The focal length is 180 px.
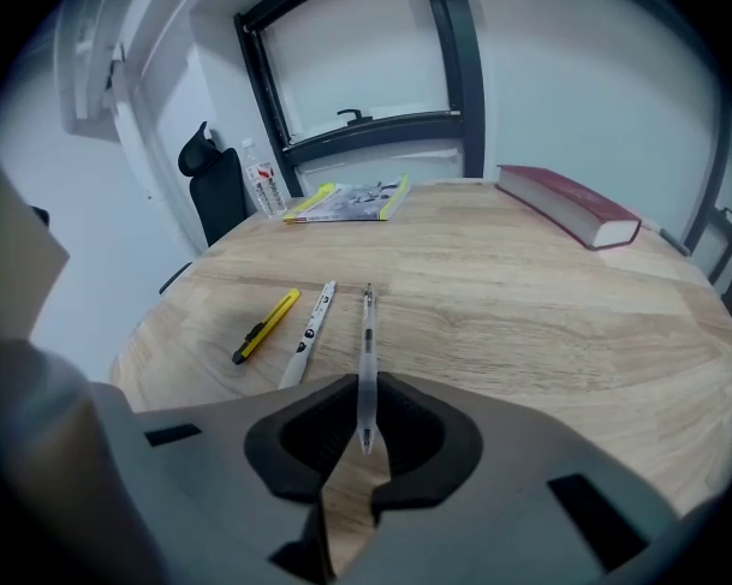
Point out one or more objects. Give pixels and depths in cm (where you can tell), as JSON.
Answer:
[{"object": "yellow utility knife", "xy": [266, 326], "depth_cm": 17.3}, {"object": "clear pen", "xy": [367, 328]}, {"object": "white pen", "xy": [308, 330], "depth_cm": 16.3}]

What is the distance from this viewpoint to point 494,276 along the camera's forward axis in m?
0.164

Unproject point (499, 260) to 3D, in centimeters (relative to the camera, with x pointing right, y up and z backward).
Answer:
(15.4, 3.6, -17.8)

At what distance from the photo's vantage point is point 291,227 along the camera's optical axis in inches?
14.72

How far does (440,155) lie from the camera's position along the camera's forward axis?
63.1 centimetres

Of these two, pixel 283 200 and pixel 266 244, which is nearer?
pixel 266 244

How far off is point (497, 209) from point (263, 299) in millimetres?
399

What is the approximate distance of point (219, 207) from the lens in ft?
2.120

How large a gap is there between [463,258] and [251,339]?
0.801ft

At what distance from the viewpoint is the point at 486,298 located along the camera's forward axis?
5.88 inches

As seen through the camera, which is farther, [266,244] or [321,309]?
[266,244]

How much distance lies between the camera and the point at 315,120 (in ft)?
2.178

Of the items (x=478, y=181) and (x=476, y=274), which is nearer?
(x=476, y=274)

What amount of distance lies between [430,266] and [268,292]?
20.7 centimetres

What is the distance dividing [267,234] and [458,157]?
2.622 ft

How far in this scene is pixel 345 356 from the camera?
0.143m

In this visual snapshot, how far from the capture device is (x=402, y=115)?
0.547 m

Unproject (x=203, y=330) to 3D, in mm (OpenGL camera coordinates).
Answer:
(-223, -55, -199)
